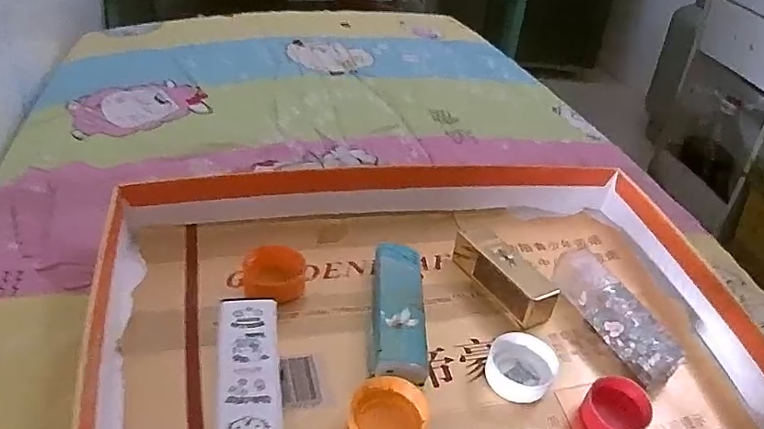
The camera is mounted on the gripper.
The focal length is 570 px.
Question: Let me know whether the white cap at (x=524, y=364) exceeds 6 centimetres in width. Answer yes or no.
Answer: No

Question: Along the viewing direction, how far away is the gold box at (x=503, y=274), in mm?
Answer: 264 millimetres

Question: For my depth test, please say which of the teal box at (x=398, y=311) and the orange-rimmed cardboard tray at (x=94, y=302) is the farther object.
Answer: The teal box

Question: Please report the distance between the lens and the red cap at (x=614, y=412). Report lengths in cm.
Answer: 22.5 centimetres

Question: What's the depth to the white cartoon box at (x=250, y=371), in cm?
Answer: 20.8 centimetres

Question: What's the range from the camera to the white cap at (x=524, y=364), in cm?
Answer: 23.2 centimetres

